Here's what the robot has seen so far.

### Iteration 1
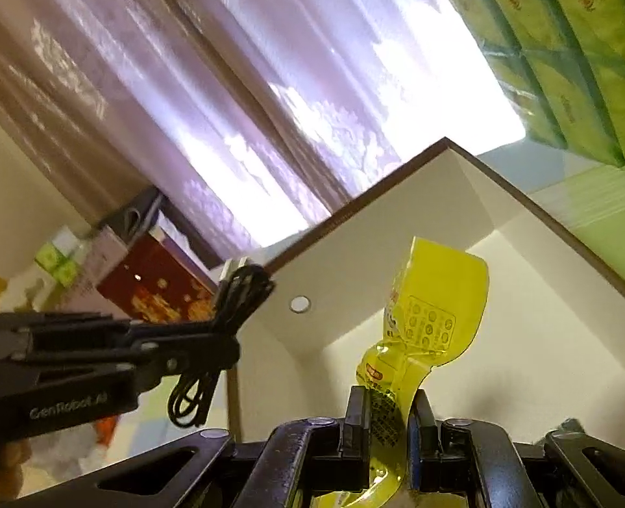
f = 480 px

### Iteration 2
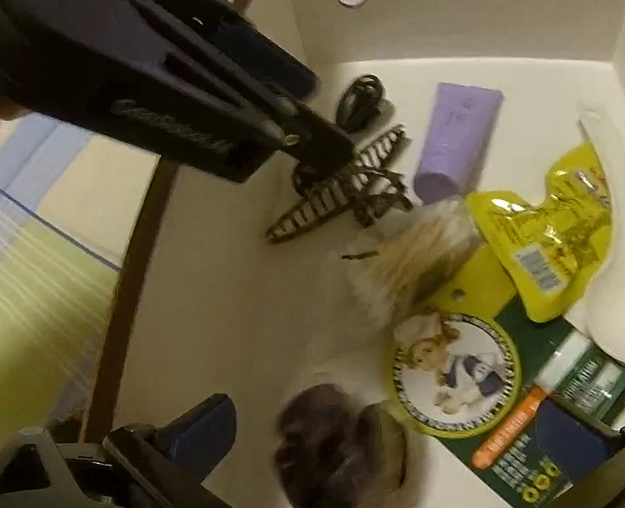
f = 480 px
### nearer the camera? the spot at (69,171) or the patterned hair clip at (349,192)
The patterned hair clip at (349,192).

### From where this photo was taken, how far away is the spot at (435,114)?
294 mm.

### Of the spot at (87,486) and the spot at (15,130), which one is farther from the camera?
The spot at (15,130).

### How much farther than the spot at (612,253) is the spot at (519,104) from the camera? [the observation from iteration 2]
87 mm.

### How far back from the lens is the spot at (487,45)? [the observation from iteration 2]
318 mm.

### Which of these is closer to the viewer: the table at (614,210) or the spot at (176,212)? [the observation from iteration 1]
The table at (614,210).

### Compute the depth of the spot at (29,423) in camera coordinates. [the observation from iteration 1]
152 mm.

